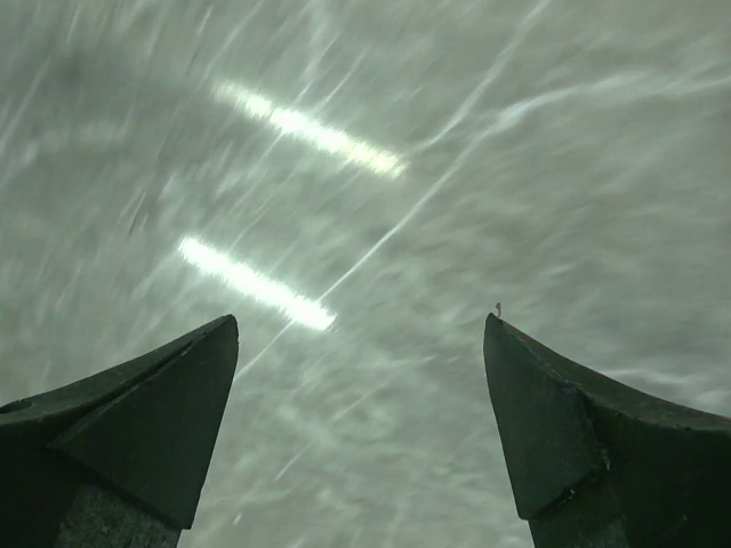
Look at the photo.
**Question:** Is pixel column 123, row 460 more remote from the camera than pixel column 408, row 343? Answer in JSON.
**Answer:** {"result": false}

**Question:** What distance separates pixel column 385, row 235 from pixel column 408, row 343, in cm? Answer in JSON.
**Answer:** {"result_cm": 7.6}

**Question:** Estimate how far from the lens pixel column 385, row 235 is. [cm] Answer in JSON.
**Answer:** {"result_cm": 31.2}

